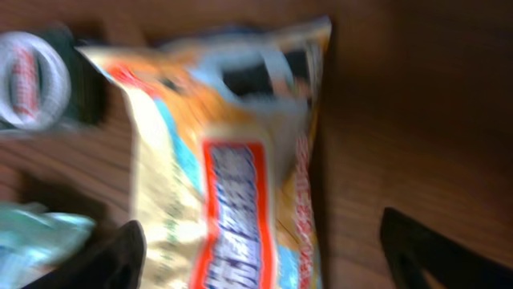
What's the remaining forward stroke to the crinkled turquoise plastic packet @ (43, 237)? Measure in inches.
1.9 inches

Left or right of the claw is the crinkled turquoise plastic packet @ (43, 237)?
left

